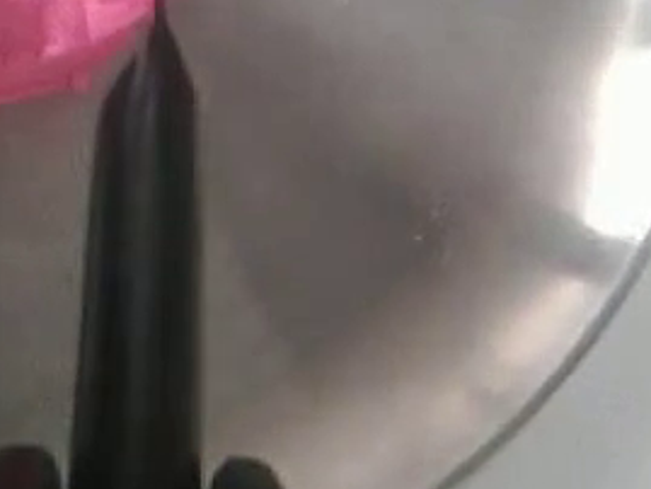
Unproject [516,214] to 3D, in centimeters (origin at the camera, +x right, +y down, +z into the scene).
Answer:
(3.5, -0.6, 23.3)

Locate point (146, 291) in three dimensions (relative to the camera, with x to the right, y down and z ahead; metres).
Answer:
(-0.017, 0.005, 0.116)

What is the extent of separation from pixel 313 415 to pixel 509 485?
51 mm

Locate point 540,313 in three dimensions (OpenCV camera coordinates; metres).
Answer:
(0.040, 0.013, 0.231)

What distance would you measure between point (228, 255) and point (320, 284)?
1.8cm

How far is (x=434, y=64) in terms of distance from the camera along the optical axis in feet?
0.755

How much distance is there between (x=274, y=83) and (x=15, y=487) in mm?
125

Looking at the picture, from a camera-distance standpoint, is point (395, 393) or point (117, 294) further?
point (395, 393)

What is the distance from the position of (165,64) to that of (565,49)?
13.2cm

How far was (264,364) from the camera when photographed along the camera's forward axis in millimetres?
207

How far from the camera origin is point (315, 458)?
208mm

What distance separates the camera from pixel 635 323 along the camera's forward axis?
0.254 metres

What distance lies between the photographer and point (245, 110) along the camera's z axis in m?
0.213

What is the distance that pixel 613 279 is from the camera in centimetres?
23.8

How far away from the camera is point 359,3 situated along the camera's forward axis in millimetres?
225

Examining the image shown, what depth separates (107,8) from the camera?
179mm

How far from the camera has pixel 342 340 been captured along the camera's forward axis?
0.703ft

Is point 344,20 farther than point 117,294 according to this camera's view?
Yes

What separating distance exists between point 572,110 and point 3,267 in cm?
11.4

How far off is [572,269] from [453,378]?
3.3cm

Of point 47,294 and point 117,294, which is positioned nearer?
point 117,294
